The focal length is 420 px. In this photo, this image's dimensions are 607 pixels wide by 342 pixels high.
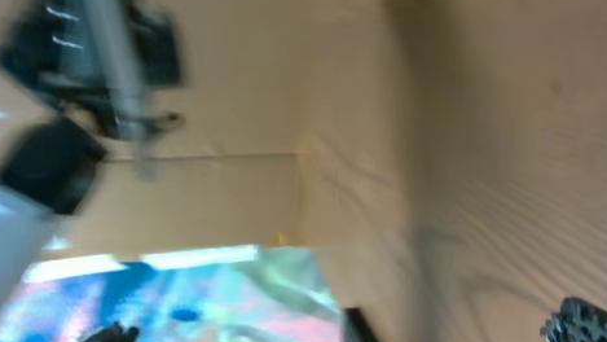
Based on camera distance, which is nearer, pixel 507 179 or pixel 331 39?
pixel 507 179

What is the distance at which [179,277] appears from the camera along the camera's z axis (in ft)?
3.008

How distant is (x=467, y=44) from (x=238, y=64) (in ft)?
1.873

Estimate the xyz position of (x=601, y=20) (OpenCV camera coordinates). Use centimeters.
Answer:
(13.9, -7.1, 19.1)

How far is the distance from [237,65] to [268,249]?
0.397 meters

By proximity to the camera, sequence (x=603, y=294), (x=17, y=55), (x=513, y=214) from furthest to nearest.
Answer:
(x=17, y=55) > (x=513, y=214) > (x=603, y=294)

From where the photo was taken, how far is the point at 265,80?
0.823 meters

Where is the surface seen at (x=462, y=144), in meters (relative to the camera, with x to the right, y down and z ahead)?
(0.118, -0.020, 0.306)

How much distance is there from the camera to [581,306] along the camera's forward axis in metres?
0.078

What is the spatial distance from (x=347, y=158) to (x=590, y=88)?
39.5 cm

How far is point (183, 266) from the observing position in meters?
0.901

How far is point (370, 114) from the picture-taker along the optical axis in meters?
0.491

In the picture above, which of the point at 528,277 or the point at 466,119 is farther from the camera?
the point at 466,119

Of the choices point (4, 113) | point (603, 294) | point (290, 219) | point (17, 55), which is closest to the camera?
point (603, 294)

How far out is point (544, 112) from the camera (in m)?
0.227

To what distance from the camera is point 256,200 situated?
0.890 m

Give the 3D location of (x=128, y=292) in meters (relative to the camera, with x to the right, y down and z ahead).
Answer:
(-0.371, 0.259, 0.903)

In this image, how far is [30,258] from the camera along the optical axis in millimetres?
344

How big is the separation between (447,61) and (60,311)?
3.014 ft

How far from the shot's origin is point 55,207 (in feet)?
1.119

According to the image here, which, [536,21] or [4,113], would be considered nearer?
[536,21]

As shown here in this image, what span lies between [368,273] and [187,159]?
1.535 feet

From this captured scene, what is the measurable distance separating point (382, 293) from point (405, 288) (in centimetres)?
7.1
